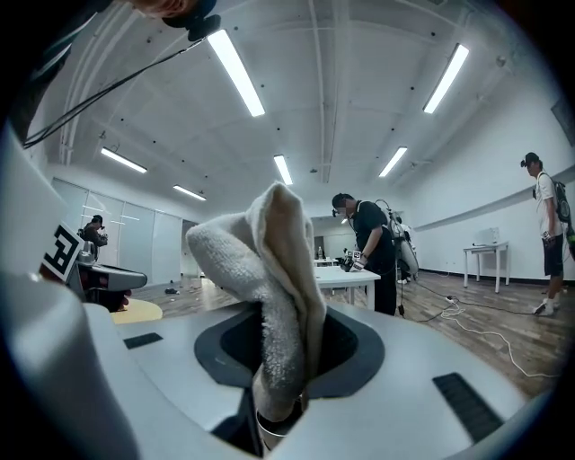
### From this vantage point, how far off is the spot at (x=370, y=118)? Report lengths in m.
approximately 2.06 m

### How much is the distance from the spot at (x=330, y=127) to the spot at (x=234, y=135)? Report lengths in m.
approximately 2.20 m

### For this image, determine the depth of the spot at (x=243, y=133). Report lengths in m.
approximately 2.67 m

